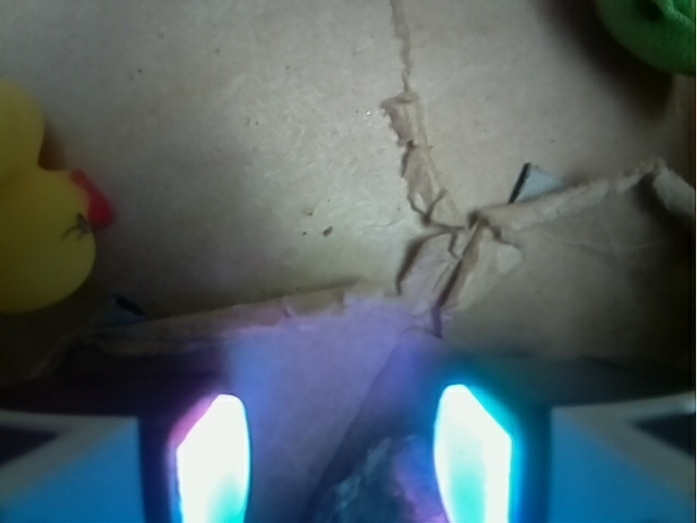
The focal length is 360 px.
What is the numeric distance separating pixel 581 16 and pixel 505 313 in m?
0.061

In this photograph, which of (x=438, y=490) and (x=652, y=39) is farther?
(x=438, y=490)

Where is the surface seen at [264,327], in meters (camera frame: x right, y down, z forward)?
(-0.012, 0.011, 0.063)

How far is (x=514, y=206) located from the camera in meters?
0.065

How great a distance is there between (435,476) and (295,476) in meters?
0.029

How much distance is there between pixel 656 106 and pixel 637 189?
0.092 feet

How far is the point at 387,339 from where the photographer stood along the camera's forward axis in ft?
0.223

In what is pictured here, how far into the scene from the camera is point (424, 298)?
0.068 m

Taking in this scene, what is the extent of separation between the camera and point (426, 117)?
63 millimetres

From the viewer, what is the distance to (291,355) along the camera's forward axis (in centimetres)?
6.5

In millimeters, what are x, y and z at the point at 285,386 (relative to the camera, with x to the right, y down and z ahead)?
(-8, 22, 66)

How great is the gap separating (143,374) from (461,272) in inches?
2.36

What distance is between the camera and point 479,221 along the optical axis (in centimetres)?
6.7

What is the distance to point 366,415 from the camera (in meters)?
0.070

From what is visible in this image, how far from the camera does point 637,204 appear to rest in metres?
0.063

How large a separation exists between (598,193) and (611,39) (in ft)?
0.118

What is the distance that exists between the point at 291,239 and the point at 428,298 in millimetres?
28

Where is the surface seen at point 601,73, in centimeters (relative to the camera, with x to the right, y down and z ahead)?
(5.5, -3.9, 6.7)

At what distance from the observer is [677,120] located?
0.235ft

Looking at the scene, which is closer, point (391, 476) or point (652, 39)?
point (652, 39)
